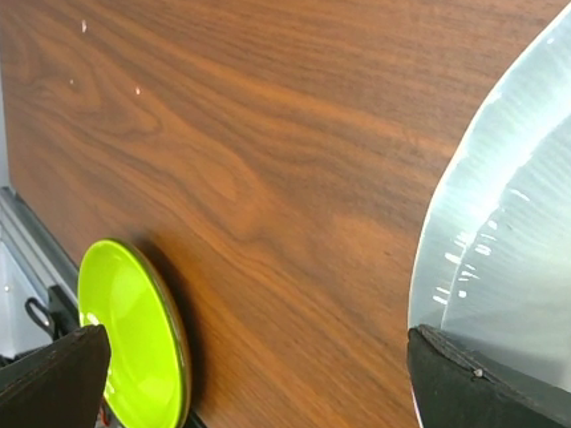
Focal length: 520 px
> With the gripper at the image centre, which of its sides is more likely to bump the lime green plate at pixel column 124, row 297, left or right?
left
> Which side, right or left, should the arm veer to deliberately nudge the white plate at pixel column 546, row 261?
right
